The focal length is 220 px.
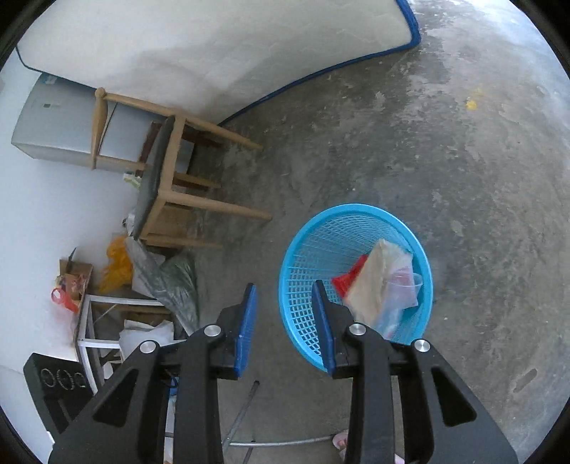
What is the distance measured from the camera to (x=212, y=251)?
1.059 m

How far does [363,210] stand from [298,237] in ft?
0.399

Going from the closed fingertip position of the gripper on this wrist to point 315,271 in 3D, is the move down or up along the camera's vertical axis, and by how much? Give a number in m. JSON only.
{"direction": "down", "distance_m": 0.030}

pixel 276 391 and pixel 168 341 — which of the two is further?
pixel 168 341

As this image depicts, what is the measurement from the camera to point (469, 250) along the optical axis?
312 mm

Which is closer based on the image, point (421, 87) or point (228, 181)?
point (421, 87)

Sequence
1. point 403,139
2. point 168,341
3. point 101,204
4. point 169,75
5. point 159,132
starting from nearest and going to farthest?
1. point 403,139
2. point 159,132
3. point 169,75
4. point 168,341
5. point 101,204

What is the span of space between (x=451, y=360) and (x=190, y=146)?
5.967 feet

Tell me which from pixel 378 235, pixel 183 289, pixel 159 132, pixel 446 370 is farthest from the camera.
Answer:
pixel 183 289

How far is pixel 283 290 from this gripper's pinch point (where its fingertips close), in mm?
246

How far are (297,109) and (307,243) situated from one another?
617 mm

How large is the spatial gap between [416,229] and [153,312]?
177.4cm

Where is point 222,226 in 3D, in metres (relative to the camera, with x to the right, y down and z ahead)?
(-0.283, -0.043, 1.012)

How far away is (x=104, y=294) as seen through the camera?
4.242 feet

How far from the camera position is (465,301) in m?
0.302

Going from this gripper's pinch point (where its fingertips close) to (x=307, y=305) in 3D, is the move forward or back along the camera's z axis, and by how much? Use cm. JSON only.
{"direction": "forward", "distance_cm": 25.6}

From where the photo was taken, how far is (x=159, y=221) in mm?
1266

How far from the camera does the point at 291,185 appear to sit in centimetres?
70.7

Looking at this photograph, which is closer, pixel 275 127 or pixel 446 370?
pixel 446 370

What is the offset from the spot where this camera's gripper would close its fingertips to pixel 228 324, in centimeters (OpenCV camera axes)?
(-2.4, 0.1, -4.3)

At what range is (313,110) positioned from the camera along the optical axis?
26.54 inches

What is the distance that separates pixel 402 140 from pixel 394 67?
0.897ft

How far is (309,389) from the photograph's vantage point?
53.7cm

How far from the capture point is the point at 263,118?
895 millimetres

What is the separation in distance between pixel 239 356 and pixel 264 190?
0.771 metres

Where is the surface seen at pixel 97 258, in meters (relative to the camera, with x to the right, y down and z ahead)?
(-1.789, 0.214, 1.540)

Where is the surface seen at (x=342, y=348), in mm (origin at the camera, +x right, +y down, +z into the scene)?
(22, 40, 69)
